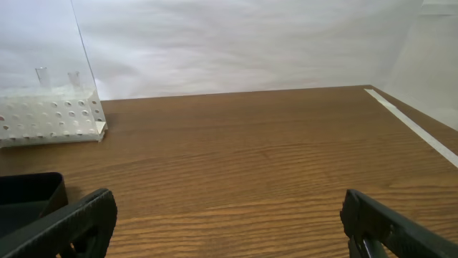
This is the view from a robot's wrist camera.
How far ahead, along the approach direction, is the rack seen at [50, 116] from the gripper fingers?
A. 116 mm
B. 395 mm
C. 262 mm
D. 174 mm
C
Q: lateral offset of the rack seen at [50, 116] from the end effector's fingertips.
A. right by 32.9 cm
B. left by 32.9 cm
B
